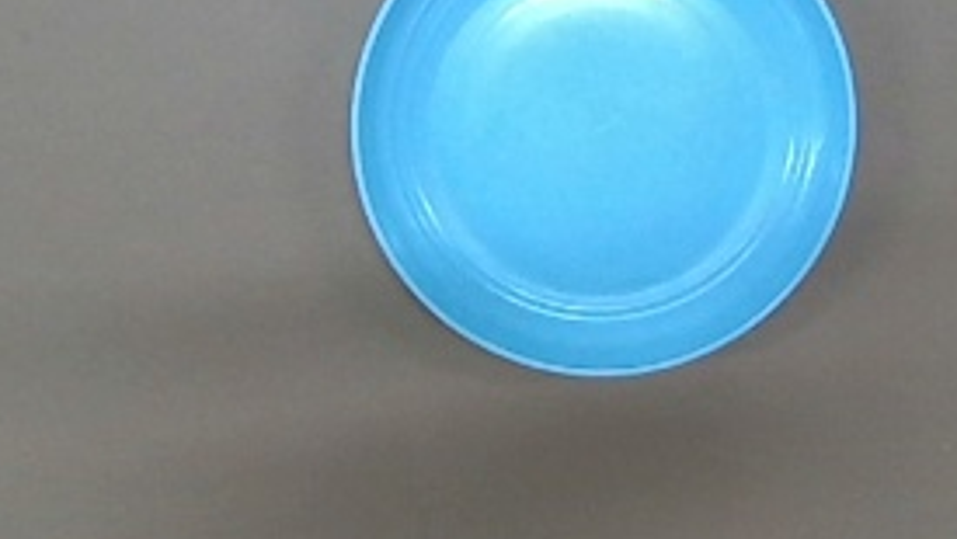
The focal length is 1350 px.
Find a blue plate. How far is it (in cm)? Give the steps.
Pixel: (607, 99)
Edge pixels: (353, 125), (857, 125)
Size in pixels = 857 - 353 = 504 px
Real size ≈ 19.7 cm
Distance from the camera = focal length × real size / size in pixels = 1350 × 19.7 / 504 = 52.8 cm
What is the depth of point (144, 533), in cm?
57.7
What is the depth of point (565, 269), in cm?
55.3
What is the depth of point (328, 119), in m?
0.550
